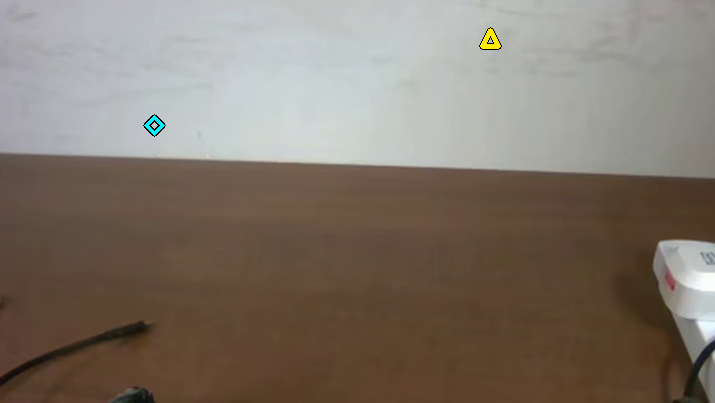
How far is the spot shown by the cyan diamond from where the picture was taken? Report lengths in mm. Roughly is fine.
689 millimeters.
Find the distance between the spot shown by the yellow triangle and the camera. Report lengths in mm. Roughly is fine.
553 millimeters.
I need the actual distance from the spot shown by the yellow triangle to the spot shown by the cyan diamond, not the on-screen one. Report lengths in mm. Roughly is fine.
422 millimeters.
